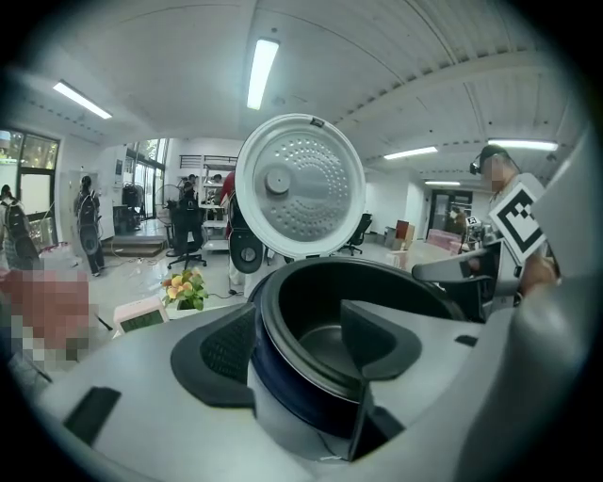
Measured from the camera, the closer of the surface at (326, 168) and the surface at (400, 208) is the surface at (326, 168).
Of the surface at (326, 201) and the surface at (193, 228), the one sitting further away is the surface at (193, 228).
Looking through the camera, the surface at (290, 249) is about 24.4 cm away.
